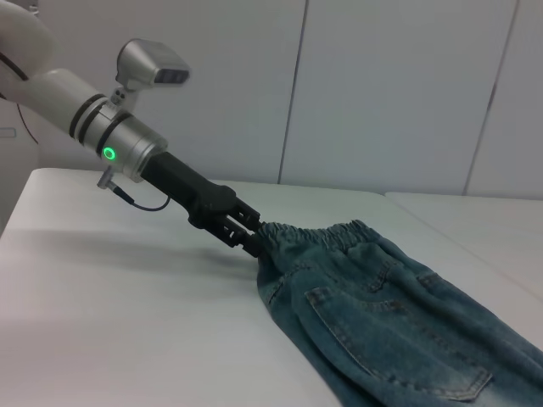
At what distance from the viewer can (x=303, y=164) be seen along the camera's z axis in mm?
910

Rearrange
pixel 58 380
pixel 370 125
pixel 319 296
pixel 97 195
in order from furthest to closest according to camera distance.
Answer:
pixel 370 125 > pixel 97 195 > pixel 319 296 > pixel 58 380

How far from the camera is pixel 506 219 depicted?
36.93 inches

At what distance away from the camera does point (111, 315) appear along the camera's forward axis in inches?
17.30

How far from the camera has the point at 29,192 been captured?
0.686 m

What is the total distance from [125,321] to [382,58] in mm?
627

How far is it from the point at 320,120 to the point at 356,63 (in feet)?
0.363

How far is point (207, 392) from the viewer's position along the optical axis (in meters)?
0.366

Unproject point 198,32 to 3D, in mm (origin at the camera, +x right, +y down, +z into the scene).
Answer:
(-117, -256, 768)

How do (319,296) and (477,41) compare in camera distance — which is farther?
(477,41)

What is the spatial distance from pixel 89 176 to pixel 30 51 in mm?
330

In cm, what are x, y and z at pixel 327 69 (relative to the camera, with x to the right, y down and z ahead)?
(8.2, -22.2, 84.2)

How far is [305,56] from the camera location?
82.4cm

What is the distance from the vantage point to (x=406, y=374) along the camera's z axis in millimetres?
408

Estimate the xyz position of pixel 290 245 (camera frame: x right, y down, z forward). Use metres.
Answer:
(0.015, 0.044, 0.551)

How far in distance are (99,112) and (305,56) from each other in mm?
415

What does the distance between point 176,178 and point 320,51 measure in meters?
0.417

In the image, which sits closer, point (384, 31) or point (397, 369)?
point (397, 369)

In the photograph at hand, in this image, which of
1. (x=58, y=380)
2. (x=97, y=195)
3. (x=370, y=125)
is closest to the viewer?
(x=58, y=380)

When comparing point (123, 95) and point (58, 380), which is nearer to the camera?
point (58, 380)

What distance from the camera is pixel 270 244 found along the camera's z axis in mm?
546

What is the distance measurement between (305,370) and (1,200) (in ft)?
4.887

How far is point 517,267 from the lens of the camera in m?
0.708
